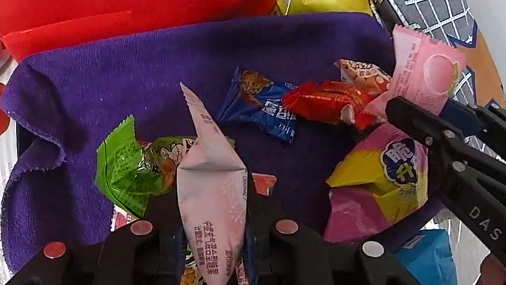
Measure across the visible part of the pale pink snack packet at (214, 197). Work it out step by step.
Physical size ≈ 2.2 cm
Edge pixels: (177, 196), (246, 198)
Size in pixels = √((246 - 177)² + (198 - 196)²) = 69 px
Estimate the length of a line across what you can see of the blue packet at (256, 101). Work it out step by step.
Physical size ≈ 5.3 cm
Edge pixels: (228, 93), (295, 114)
Size in pixels = √((295 - 228)² + (114 - 93)²) = 70 px
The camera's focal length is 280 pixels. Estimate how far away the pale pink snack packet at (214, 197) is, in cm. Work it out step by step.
Depth = focal length · physical size / size in pixels = 280 · 2.2 / 69 = 8.9 cm
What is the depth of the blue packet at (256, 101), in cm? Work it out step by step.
Depth = focal length · physical size / size in pixels = 280 · 5.3 / 70 = 21.2 cm
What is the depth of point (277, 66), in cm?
23.9
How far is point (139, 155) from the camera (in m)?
0.116
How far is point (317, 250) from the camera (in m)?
0.066
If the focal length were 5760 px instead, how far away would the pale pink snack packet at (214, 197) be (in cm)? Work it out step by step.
Depth = focal length · physical size / size in pixels = 5760 · 2.2 / 69 = 183.7 cm
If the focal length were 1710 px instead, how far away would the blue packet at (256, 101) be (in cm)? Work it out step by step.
Depth = focal length · physical size / size in pixels = 1710 · 5.3 / 70 = 129.5 cm
